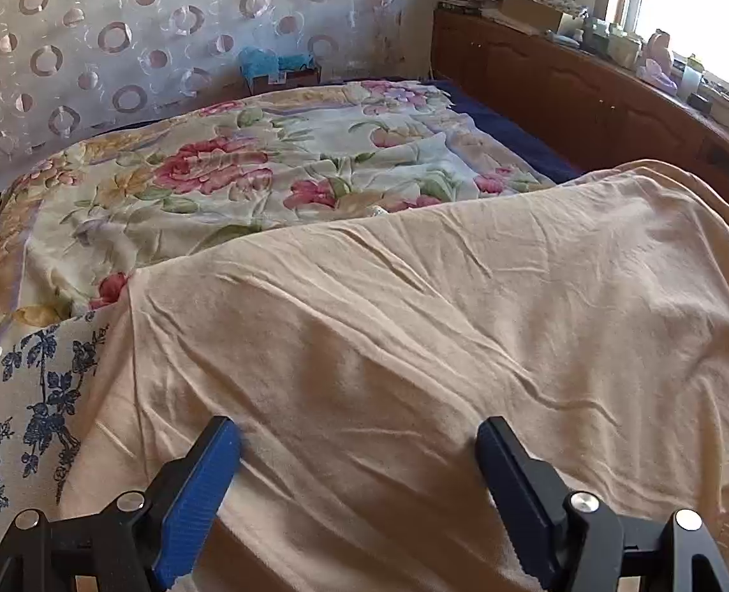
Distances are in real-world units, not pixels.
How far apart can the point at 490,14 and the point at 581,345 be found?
186.0 centimetres

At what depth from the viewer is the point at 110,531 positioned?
5.6 centimetres

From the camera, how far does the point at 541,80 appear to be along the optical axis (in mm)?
1312

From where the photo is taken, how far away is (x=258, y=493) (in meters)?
0.105

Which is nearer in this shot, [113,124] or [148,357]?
[148,357]

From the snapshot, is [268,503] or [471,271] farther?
[471,271]

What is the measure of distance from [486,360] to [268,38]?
178.5cm

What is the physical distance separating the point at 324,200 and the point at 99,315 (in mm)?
518

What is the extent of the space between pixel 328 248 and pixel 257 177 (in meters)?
0.602

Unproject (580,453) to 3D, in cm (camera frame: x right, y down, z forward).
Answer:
(7.8, 5.5, 11.7)

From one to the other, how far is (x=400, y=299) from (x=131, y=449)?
11.7 centimetres

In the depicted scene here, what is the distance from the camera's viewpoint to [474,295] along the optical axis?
166 mm

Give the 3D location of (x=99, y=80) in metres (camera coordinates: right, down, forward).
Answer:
(-1.072, -0.910, 1.164)

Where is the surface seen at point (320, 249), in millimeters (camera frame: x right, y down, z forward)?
(-20, -21, 177)

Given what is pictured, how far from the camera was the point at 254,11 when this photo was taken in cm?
131.0

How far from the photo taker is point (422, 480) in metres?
0.106

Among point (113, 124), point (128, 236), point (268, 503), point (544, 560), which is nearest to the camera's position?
point (544, 560)

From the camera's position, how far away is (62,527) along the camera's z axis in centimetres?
5.7

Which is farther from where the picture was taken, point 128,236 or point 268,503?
point 128,236

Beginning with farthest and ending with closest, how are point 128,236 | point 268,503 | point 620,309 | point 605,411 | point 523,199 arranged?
point 128,236 > point 523,199 > point 620,309 > point 605,411 > point 268,503

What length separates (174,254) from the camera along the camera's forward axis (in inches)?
21.73

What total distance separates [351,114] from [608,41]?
1.235 metres

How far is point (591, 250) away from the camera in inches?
7.80
